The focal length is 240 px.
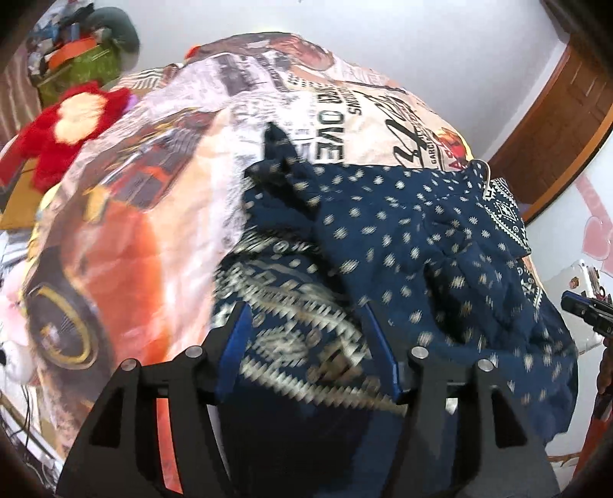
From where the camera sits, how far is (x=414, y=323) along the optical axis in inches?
7.21

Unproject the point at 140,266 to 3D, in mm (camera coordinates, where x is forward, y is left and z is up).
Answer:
(190, 164, -19)

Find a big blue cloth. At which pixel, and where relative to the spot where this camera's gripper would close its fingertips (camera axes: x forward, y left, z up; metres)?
[402, 238], offset (0.094, -0.097, 0.044)

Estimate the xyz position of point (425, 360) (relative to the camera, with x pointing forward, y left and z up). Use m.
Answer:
(0.066, -0.040, -0.039)

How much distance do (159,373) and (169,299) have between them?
167 millimetres

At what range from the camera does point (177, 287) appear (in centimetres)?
21.4

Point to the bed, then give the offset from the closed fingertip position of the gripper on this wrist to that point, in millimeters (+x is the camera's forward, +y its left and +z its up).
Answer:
[161,215], offset (88, 157, 70)

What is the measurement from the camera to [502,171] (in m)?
1.548

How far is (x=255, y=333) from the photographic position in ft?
0.624

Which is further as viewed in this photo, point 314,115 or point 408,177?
point 314,115

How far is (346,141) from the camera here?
330mm

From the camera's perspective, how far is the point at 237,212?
0.289 meters

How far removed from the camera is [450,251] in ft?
0.757

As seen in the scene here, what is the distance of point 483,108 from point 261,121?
2.099 m

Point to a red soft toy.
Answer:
(65, 126)

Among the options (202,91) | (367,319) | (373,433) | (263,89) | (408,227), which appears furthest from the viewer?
(263,89)

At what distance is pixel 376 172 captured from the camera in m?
0.281

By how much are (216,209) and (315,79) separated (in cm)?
45.9

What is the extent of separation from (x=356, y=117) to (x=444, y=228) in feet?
0.721

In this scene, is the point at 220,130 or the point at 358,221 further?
the point at 220,130
